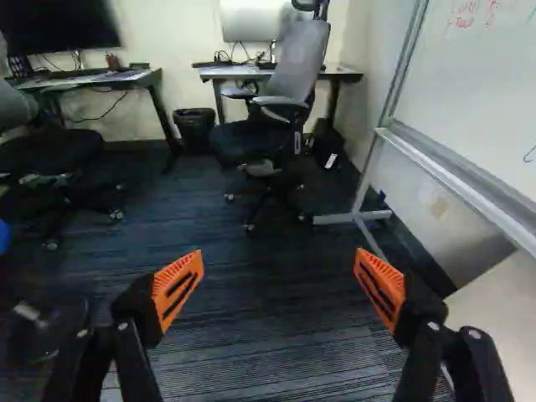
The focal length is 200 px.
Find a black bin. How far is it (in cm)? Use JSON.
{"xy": [193, 127], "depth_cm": 190.0}
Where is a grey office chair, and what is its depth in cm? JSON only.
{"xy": [301, 67], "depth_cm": 95.4}
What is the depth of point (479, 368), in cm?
8.3
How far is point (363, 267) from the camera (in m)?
0.166
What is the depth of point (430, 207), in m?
1.045
